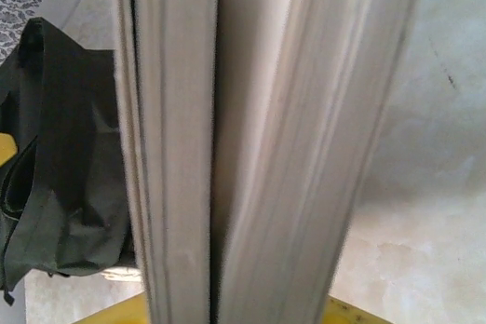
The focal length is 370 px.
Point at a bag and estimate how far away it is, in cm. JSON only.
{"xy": [53, 164], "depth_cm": 32.8}
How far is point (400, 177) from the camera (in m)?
0.213
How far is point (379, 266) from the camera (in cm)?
21.9
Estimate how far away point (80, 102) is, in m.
0.354
